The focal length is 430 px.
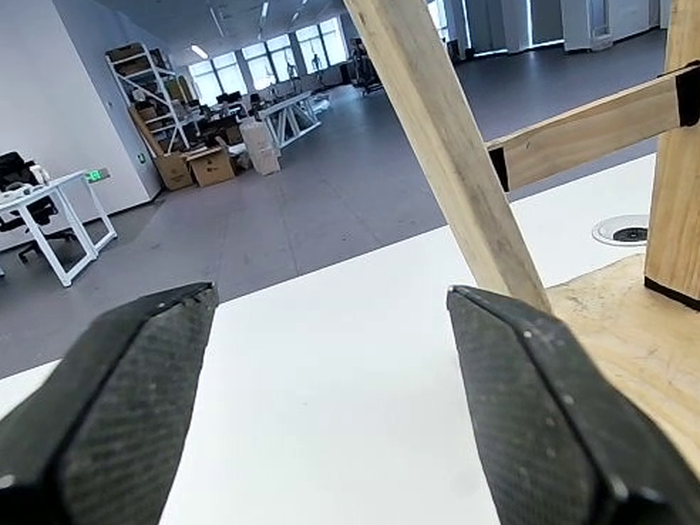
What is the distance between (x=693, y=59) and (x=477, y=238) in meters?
0.139

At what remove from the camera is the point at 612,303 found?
27.5 cm

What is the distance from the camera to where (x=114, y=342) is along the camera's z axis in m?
0.064

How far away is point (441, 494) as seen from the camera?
8.24 inches

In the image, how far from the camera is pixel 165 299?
0.262 ft

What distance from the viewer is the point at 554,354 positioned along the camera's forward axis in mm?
63

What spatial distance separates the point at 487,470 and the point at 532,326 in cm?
3.1

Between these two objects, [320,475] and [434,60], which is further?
[320,475]

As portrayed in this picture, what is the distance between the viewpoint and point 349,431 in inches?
10.28

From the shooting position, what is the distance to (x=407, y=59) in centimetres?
16.9

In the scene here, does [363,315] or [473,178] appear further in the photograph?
[363,315]

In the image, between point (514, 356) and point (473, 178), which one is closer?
point (514, 356)

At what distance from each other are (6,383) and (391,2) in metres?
0.518

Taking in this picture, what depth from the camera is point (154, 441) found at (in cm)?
6.9

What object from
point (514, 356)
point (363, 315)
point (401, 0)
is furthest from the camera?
point (363, 315)

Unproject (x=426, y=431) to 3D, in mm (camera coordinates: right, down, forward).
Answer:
(44, 97, 245)

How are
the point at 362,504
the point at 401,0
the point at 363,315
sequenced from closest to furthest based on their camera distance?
the point at 401,0 → the point at 362,504 → the point at 363,315

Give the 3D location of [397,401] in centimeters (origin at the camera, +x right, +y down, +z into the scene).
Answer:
(3.0, 8.9, 27.2)

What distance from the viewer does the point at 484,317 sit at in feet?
0.260

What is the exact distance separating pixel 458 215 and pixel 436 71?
0.062m

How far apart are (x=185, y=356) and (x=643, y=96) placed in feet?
0.757

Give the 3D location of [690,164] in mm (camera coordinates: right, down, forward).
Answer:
(179, -51, 232)
